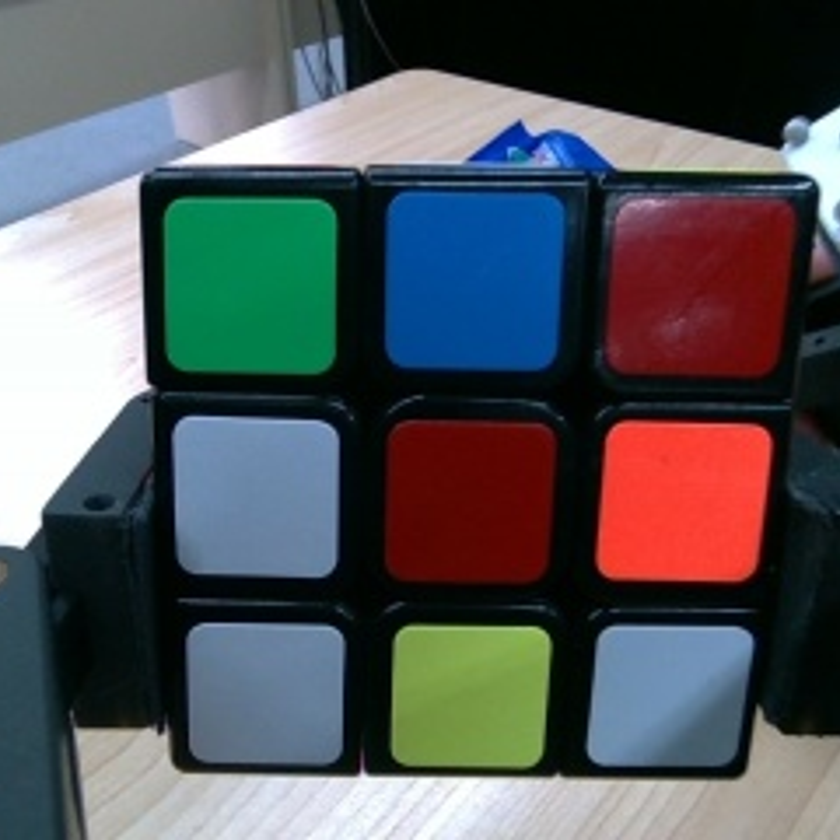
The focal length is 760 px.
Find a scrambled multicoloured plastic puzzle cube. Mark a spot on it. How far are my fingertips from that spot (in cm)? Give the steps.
Where the fingertips would meet: at (424, 433), depth: about 11.2 cm
Scrambled multicoloured plastic puzzle cube: at (474, 348), depth: about 7.5 cm
Forward = object depth - fingertip depth = 7.5 - 11.2 = -3.7 cm
Right of the fingertips: about 0.2 cm
Down from the fingertips: about -0.9 cm
Total distance = sqrt(forward^2 + right^2 + down^2) = sqrt((-3.7)^2 + 0.2^2 + (-0.9)^2) = 3.8 cm
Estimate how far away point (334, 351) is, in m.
0.08
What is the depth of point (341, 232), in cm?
7.3
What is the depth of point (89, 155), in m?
2.21
